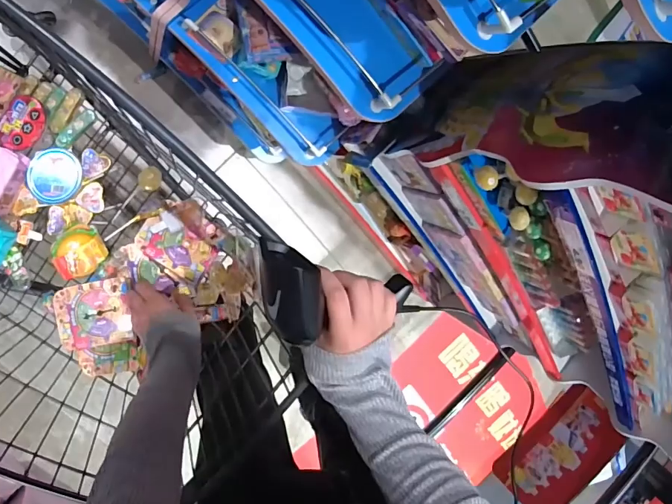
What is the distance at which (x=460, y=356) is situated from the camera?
166.0 centimetres

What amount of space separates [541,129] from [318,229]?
90.2 centimetres

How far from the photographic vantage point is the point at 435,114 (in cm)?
74.4

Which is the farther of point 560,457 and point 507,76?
point 560,457

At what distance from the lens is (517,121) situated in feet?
1.842

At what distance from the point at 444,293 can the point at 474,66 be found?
29.04 inches

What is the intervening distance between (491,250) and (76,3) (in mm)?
1094

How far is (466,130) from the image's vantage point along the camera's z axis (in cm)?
63.7

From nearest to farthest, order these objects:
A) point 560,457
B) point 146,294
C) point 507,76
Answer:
1. point 146,294
2. point 507,76
3. point 560,457

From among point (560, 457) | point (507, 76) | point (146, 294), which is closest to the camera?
point (146, 294)

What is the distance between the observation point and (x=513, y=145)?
53.1 cm

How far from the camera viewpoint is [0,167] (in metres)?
0.536

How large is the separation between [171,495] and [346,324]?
227 millimetres

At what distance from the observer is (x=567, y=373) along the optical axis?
90.3cm

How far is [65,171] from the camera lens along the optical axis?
0.605 metres

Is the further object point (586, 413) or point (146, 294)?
point (586, 413)

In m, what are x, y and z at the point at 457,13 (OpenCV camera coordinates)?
(0.126, -0.225, 0.383)

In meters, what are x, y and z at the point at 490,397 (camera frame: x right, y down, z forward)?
(0.681, 0.577, 1.802)

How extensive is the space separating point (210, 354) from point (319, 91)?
1.684 feet

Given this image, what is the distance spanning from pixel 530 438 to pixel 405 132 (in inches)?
28.94

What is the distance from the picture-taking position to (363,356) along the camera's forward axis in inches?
16.52

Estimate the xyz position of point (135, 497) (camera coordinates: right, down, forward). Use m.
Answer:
(-0.155, 0.198, 0.305)
